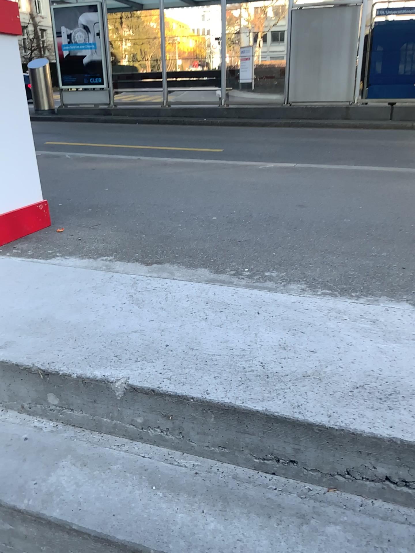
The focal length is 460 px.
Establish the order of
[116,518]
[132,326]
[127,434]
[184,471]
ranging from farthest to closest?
[132,326] > [127,434] > [184,471] > [116,518]

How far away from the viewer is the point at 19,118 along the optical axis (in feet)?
7.57

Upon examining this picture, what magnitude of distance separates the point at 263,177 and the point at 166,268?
84.0 inches

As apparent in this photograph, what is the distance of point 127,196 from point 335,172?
1.84m

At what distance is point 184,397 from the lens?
114 cm

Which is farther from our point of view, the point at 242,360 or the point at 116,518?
the point at 242,360

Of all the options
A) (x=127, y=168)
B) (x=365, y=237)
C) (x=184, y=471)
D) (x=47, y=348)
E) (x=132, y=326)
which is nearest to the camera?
(x=184, y=471)

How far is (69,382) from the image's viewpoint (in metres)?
1.25

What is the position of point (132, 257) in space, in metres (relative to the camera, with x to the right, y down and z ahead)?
(-0.33, -0.06, 2.04)

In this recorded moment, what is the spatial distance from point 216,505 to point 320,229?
5.57 ft

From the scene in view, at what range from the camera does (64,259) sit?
6.66 ft

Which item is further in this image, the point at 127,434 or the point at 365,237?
the point at 365,237

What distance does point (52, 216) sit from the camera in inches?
107

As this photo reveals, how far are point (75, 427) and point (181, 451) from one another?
0.31 metres

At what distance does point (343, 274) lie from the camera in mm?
1835

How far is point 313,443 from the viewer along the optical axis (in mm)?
1048

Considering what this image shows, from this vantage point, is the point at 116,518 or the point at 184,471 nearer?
the point at 116,518

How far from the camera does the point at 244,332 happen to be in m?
1.39

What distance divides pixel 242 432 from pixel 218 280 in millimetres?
758

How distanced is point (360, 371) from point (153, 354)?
1.84ft

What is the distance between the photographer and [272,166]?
4.27 metres

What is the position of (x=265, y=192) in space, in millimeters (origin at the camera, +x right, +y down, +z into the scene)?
(420, -555, 3258)

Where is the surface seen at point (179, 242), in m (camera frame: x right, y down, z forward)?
(-0.13, -0.14, 2.24)
